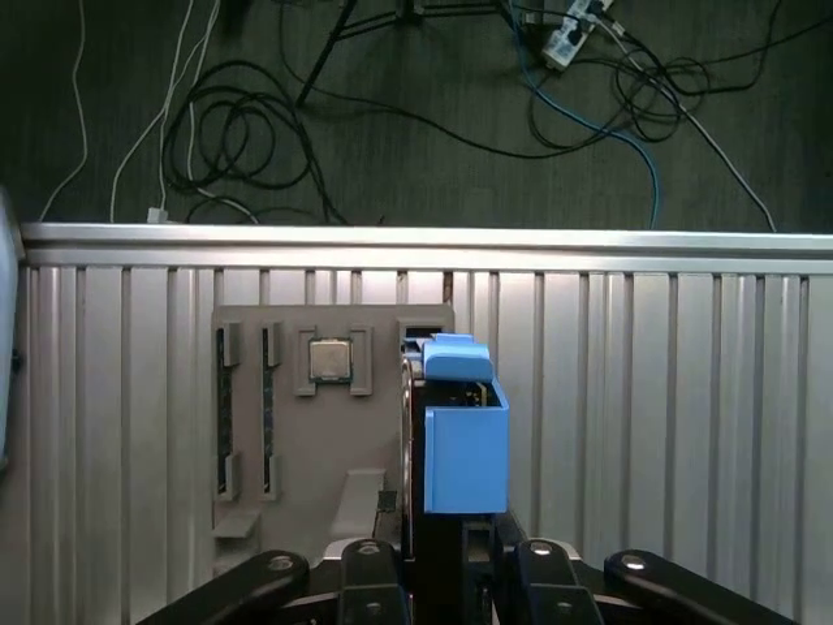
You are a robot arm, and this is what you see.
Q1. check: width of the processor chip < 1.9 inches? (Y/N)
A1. Y.

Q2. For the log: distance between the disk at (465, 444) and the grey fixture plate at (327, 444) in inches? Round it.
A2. 14 inches.

